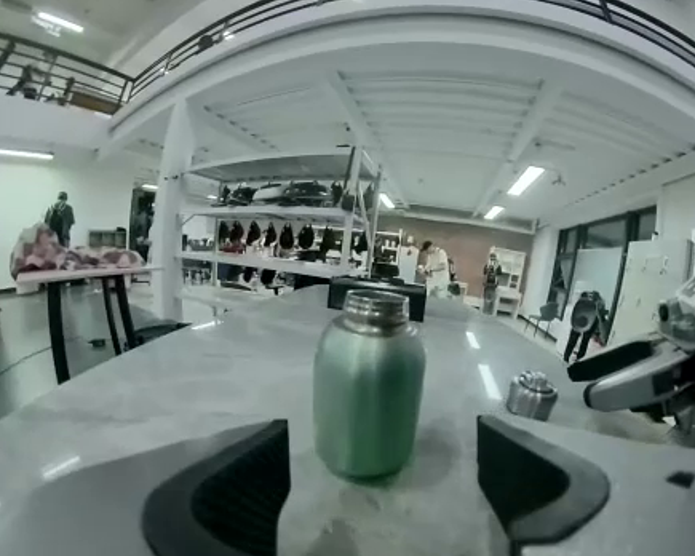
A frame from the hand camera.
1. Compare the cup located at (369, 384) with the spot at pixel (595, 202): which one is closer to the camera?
The cup located at (369, 384) is in front.
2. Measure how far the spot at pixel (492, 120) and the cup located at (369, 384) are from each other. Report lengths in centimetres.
I'd say 327.2cm.
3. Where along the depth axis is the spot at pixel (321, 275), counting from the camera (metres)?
Roughly 1.712m from the viewpoint.
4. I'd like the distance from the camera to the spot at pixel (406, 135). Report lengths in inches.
Around 123.0in.
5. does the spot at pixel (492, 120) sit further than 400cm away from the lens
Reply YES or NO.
NO.
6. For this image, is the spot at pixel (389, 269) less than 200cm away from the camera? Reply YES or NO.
NO.
